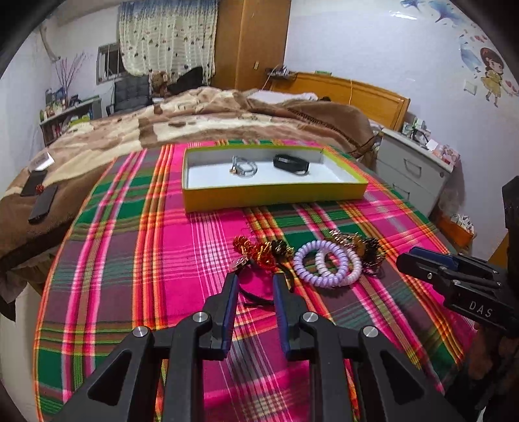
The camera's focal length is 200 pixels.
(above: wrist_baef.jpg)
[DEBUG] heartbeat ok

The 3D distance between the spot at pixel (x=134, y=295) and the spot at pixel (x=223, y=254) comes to 9.5 centimeters.
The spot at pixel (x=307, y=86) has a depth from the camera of 144.7 centimeters.
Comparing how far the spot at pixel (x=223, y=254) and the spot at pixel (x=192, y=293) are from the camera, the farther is the spot at pixel (x=223, y=254).
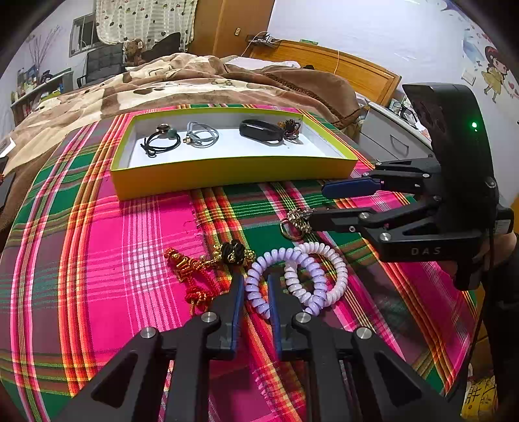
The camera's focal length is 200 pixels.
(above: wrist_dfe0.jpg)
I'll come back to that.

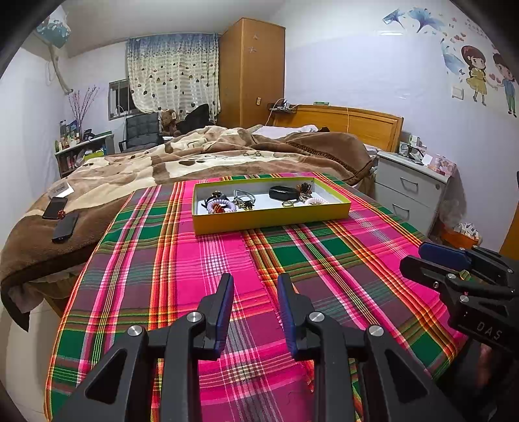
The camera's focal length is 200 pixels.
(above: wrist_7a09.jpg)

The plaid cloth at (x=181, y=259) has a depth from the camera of 24.4 centimeters.
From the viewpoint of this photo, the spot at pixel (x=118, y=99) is 174.1 centimeters away.
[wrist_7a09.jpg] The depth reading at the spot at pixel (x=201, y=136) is 138.5 centimeters.
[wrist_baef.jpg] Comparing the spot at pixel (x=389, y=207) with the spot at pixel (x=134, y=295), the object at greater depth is the spot at pixel (x=389, y=207).
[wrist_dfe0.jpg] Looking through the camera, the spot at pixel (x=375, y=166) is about 17.7 centimeters away.
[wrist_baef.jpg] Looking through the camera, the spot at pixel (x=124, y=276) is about 15.4 centimeters away.
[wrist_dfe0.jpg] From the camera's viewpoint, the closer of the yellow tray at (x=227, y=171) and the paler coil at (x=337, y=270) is the paler coil.
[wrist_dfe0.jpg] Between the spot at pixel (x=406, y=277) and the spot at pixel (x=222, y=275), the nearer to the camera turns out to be the spot at pixel (x=222, y=275).
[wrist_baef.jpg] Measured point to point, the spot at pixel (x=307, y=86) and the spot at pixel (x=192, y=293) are 193.6 centimeters apart.
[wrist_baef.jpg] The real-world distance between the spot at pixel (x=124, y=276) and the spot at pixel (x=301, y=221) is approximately 20.7 centimeters.
